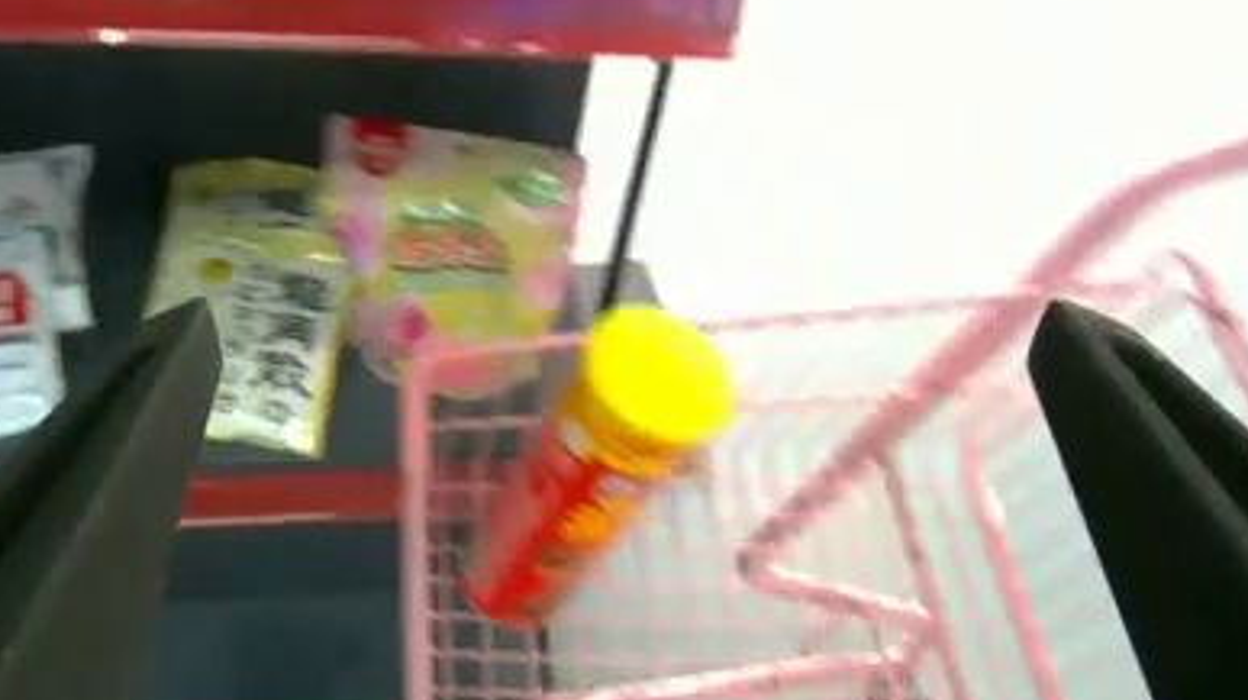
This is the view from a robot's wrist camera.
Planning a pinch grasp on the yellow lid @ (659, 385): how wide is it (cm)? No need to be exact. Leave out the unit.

7

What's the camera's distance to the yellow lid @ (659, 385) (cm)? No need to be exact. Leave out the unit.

45

